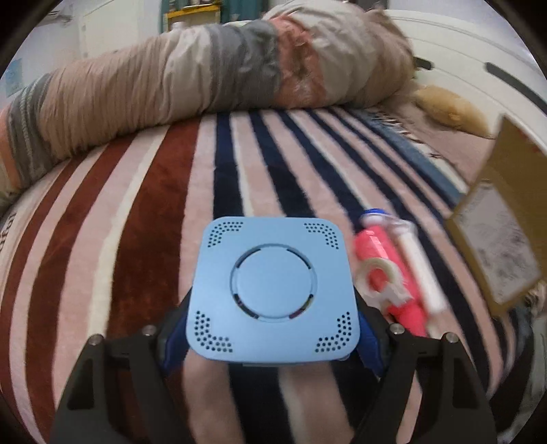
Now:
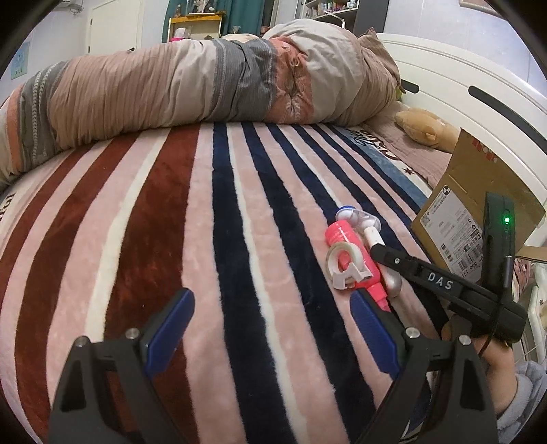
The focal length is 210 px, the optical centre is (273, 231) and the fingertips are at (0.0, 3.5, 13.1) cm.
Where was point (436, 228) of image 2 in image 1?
[474, 230]
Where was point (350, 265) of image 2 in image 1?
[386, 285]
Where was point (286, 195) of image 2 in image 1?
[301, 194]
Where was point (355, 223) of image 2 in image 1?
[386, 228]
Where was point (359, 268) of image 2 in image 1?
[398, 290]
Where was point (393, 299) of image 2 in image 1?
[430, 323]
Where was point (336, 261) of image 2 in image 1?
[368, 278]
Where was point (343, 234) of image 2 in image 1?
[376, 247]
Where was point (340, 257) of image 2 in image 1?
[373, 273]
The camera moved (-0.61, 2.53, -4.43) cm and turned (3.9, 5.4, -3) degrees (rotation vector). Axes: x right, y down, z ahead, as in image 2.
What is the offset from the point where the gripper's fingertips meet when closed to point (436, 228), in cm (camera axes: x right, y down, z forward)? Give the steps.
Match in image 1: (474, 230)
Lens distortion: too large to triangulate
Depth by eye ≈ 22.8 cm
Right of the camera ≈ 22.8 cm
Down from the camera ≈ -0.4 cm
From the fingertips = (right, down, depth) - fingertips = (22.8, -0.4, 22.8) - (0.0, 3.5, 13.1) = (22.8, -3.9, 9.7) cm
Between the fingers? no
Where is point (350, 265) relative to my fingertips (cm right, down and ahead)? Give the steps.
Match in image 1: (386, 285)
Lens distortion: too large to triangulate
Depth by eye ≈ 17.7 cm
Right of the camera ≈ 6.9 cm
Down from the camera ≈ 3.1 cm
From the fingertips = (right, down, depth) - fingertips = (6.9, 3.1, 17.7) - (0.0, 3.5, 13.1) = (6.9, -0.4, 4.6) cm
Between the fingers? no
